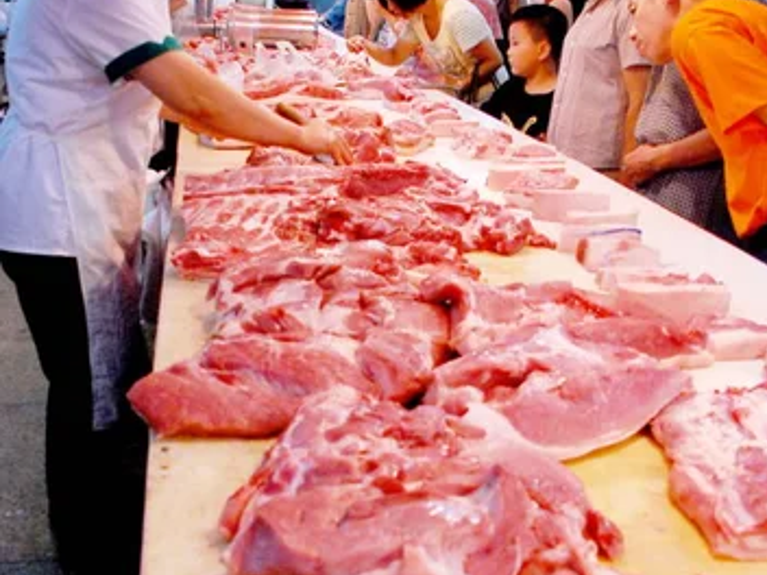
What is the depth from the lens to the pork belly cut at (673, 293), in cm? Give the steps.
Edge pixels: (599, 284), (730, 305)
Physical span parallel to the image plane ≈ 30.3 cm
Span in pixels = √((730 - 599)² + (305 - 284)²) = 133 px
Focal length ≈ 1080 px
Distance from the camera = focal length · physical span / span in pixels = 1080 · 30.3 / 133 = 246.0 cm
